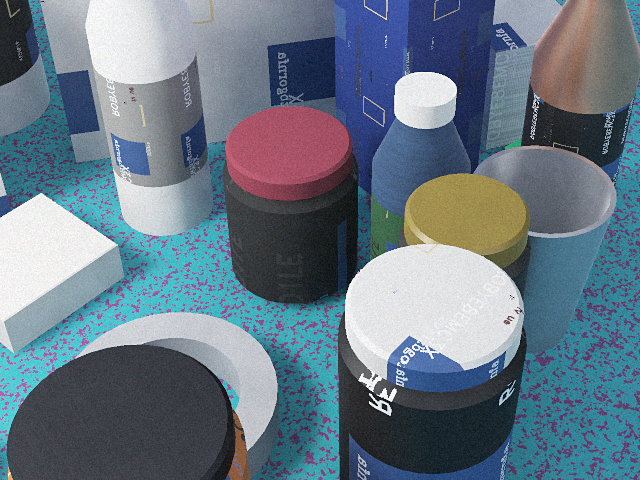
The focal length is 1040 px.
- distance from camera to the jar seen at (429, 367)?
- approx. 38.3 centimetres
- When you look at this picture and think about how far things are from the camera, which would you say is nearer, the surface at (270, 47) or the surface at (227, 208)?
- the surface at (227, 208)
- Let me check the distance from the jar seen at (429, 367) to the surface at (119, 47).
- approx. 28.4 centimetres
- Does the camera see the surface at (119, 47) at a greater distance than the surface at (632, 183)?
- no
